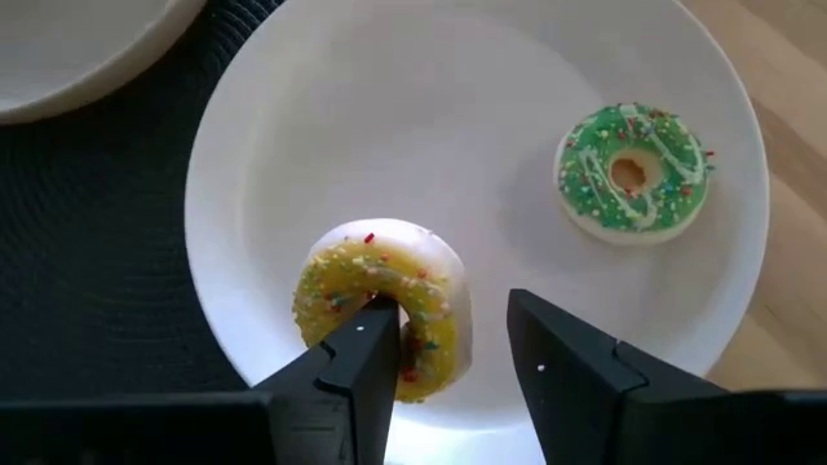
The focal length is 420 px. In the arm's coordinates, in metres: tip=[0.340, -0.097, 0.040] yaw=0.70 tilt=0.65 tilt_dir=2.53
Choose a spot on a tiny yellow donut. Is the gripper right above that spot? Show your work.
Tiny yellow donut: pixel (375, 257)
Where the gripper would land: (460, 306)
Gap right in the picture ≈ -0.017 m
Gap up in the picture ≈ 0.009 m
Picture right, in the arm's axes = (cos(yaw), sin(yaw)) = (cos(0.70), sin(0.70)) = (0.765, 0.644)
Picture up, in the arm's axes = (-sin(yaw), cos(yaw)) = (-0.644, 0.765)
Move = gap right * picture right + gap up * picture up = -0.017 * (0.765, 0.644) + 0.009 * (-0.644, 0.765) = (-0.019, -0.004) m
Goal = tip + move = (0.340, -0.097) + (-0.019, -0.004) = (0.321, -0.101) m
Length of the move = sqrt((-0.019)^2 + (-0.004)^2) = 0.019 m
Lined up (within 0.02 m)? 0.019 < 0.02, so yes
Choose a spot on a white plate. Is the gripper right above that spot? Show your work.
White plate: pixel (394, 107)
Where the gripper would land: (460, 306)
Gap right in the picture ≈ -0.030 m
Gap up in the picture ≈ 0.085 m
Picture right, in the arm's axes = (cos(yaw), sin(yaw)) = (cos(0.70), sin(0.70)) = (0.765, 0.644)
Picture up, in the arm's axes = (-sin(yaw), cos(yaw)) = (-0.644, 0.765)
Move = gap right * picture right + gap up * picture up = -0.030 * (0.765, 0.644) + 0.085 * (-0.644, 0.765) = (-0.078, 0.046) m
Goal = tip + move = (0.340, -0.097) + (-0.078, 0.046) = (0.262, -0.051) m
Length of the move = sqrt((-0.078)^2 + 0.046^2) = 0.091 m
Lined up (within 0.02 m)? 0.091 >= 0.02, so no
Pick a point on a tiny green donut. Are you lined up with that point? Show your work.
Tiny green donut: pixel (633, 167)
Where the gripper would land: (460, 306)
Gap right in the picture ≈ 0.057 m
Gap up in the picture ≈ 0.050 m
Picture right, in the arm's axes = (cos(yaw), sin(yaw)) = (cos(0.70), sin(0.70)) = (0.765, 0.644)
Picture up, in the arm's axes = (-sin(yaw), cos(yaw)) = (-0.644, 0.765)
Move = gap right * picture right + gap up * picture up = 0.057 * (0.765, 0.644) + 0.050 * (-0.644, 0.765) = (0.011, 0.075) m
Goal = tip + move = (0.340, -0.097) + (0.011, 0.075) = (0.351, -0.022) m
Length of the move = sqrt(0.011^2 + 0.075^2) = 0.076 m
Lined up (within 0.02 m)? 0.076 >= 0.02, so no
